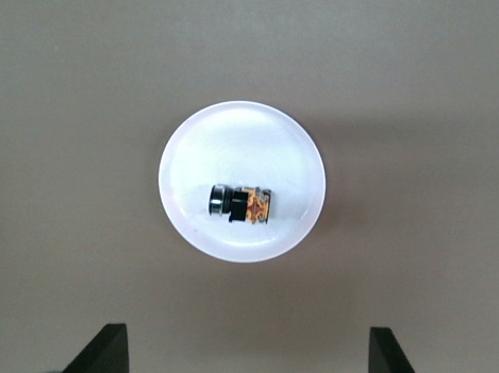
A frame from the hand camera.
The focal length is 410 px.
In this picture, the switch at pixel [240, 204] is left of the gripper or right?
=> Left for the switch at pixel [240, 204].
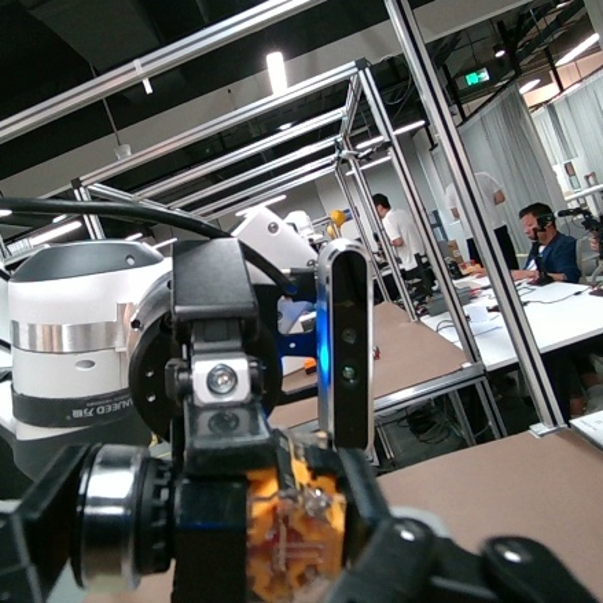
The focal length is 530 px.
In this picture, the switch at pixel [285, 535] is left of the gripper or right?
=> Right for the switch at pixel [285, 535].
